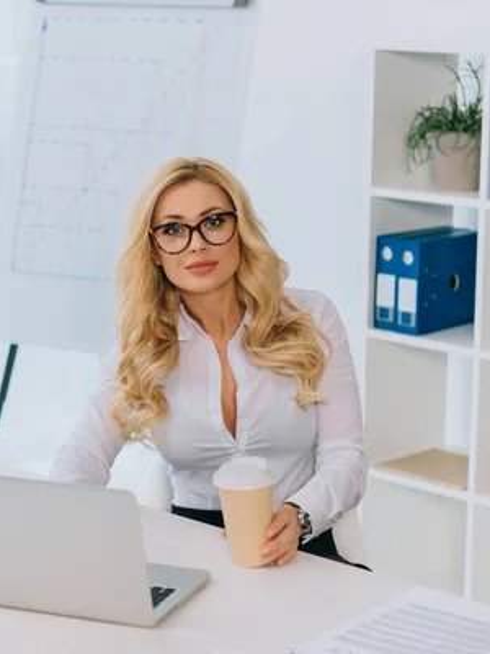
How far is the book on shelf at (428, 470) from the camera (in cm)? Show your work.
Edges: (376, 466), (467, 488)
Physical span ≈ 23.8 cm
Span in the image = √((467 − 376)² + (488 − 466)²) = 94 px
Focal length ≈ 1460 px
Depth = focal length × physical span ÷ span in the image = 1460 × 23.8 ÷ 94 = 369.7 cm
